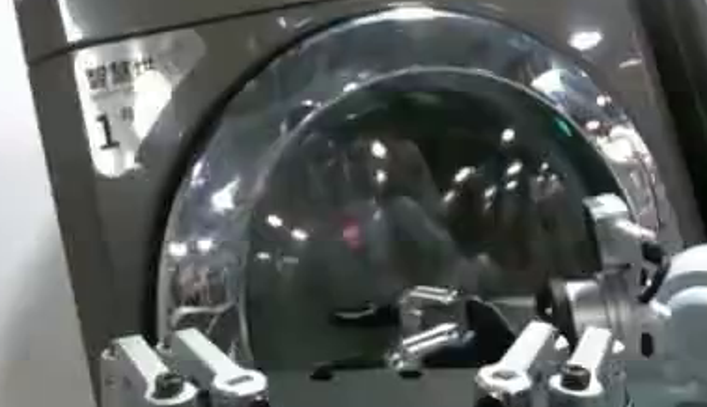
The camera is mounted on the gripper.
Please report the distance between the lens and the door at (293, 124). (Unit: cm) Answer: Maybe 58.3 cm.
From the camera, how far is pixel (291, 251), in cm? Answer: Close to 60.3 cm.
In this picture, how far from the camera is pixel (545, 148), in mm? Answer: About 633 mm.
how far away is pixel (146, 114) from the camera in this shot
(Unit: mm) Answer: Approximately 554 mm.
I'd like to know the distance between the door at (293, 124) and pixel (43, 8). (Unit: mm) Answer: approx 259 mm
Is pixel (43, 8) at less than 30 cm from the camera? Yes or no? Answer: No
